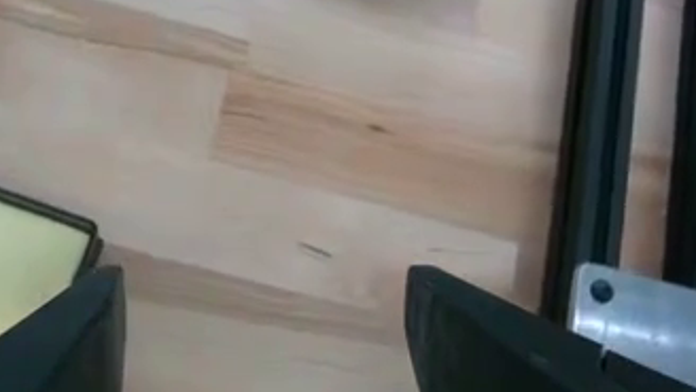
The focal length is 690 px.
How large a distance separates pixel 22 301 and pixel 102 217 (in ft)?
0.168

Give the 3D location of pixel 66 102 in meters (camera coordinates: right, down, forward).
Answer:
(-0.116, -0.039, 0.270)

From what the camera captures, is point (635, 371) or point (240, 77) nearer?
point (635, 371)

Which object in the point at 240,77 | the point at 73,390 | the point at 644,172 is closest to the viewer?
the point at 73,390

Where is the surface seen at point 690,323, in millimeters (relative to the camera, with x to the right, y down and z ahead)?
(133, 50, 306)

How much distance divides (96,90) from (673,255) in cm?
26.0

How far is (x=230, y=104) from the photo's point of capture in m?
0.291

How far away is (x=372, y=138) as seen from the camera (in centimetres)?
30.8

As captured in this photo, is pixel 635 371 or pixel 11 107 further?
pixel 11 107

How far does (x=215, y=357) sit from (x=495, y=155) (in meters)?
0.152

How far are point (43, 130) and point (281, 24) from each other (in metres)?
0.113

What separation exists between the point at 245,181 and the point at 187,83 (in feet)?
0.159

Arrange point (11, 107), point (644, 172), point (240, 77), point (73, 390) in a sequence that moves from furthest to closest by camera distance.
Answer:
point (644, 172) → point (240, 77) → point (11, 107) → point (73, 390)

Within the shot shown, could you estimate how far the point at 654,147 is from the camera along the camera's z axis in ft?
1.141

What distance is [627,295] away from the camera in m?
0.300

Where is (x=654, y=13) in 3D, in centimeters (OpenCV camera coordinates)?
(14.4, -8.8, 36.2)

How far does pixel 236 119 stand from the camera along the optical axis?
29.1 cm

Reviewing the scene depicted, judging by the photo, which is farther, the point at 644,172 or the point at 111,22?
the point at 644,172

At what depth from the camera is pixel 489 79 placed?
0.331 metres

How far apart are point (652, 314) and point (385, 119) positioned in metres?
0.131

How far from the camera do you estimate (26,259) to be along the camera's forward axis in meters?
0.228

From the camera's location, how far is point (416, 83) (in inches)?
12.57

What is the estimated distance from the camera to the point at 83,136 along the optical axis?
0.270m
